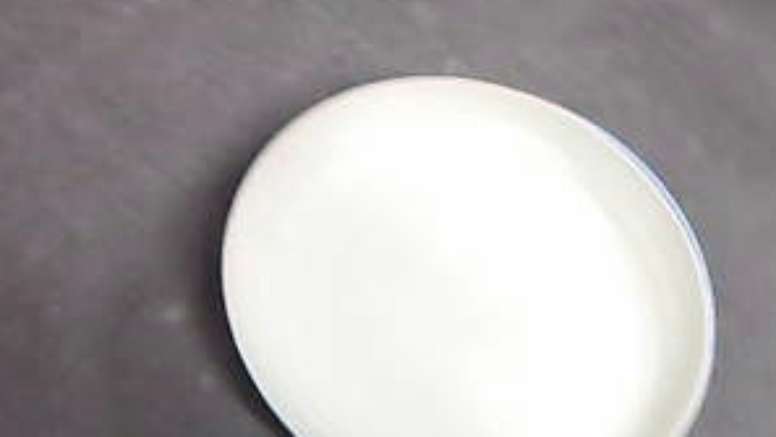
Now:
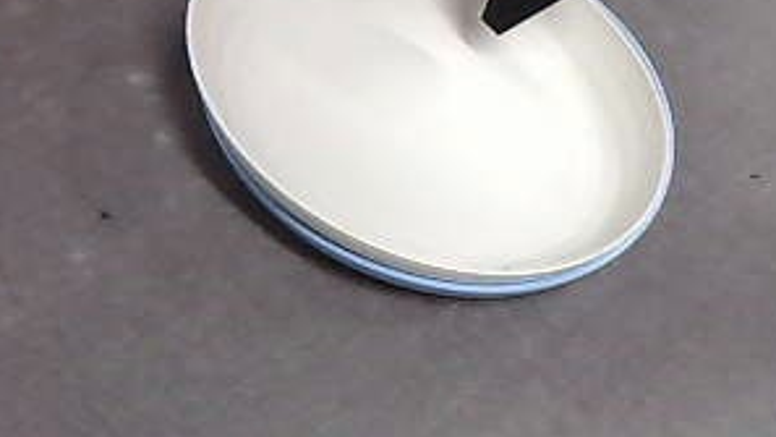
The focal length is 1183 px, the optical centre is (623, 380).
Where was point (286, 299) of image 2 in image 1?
out of view
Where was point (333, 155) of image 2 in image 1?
[377, 371]
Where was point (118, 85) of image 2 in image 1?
[155, 325]
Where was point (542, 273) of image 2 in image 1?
out of view
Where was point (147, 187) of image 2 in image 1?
out of view
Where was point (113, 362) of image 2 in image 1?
out of view
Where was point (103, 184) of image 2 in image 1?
out of view
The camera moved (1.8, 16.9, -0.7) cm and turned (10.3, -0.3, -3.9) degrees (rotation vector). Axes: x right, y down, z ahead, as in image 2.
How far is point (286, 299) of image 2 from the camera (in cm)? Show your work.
Same point in image 1: out of view, so can't triangulate
Depth by eye ~ 45.4 cm
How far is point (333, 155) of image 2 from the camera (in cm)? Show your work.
Same point in image 1: (377, 371)
Lens distortion: small
Corrected for the turn = (377, 371) rotated by (-10.3, 0.3, 3.9) degrees = (374, 569)
Disparity in y = 569 - 155 = 414 px
Pixels from centre = 569 - 380 = 189 px
Depth = (focal length * move down - pixels from centre * move ahead) / disparity = (1183 * 16.9 - 189 * (-0.7)) / 414 = (19992.7 - (-132.3)) / 414 = 20125 / 414 = 48.6 cm
